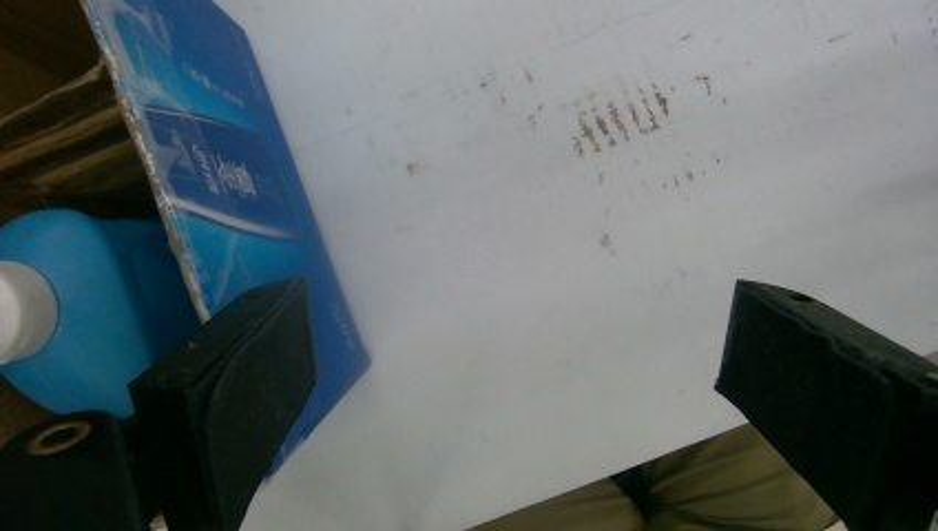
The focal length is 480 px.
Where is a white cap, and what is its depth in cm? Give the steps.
Location: (27, 297)
Edge pixels: (28, 268), (28, 355)
Size in the image = 355 − 268 = 87 px
Actual size ≈ 2.7 cm
Distance from the camera = focal length × actual size ÷ size in the image = 480 × 2.7 ÷ 87 = 14.9 cm
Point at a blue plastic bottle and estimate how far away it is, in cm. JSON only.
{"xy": [96, 304], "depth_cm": 16.7}
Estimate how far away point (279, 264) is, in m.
0.24
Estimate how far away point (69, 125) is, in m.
0.20
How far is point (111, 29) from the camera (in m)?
0.17
